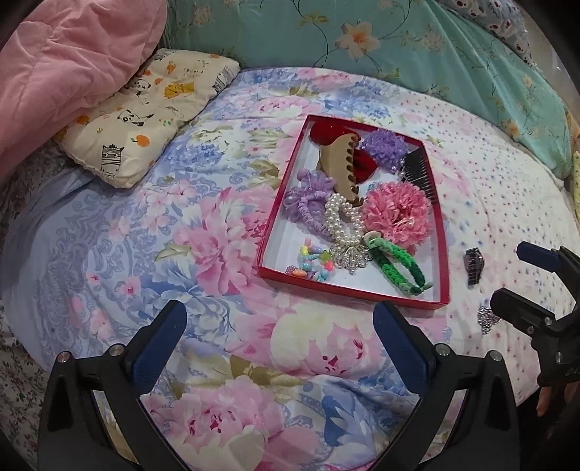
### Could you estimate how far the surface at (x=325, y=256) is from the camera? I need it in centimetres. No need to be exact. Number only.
24

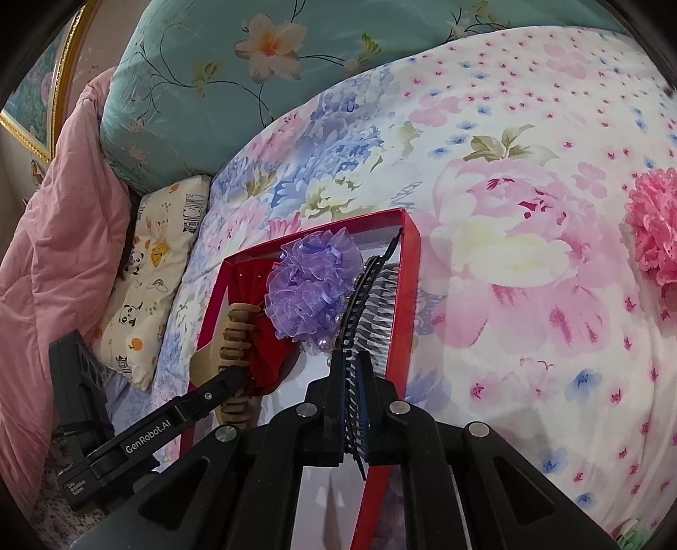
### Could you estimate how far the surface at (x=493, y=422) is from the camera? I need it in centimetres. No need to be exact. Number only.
10

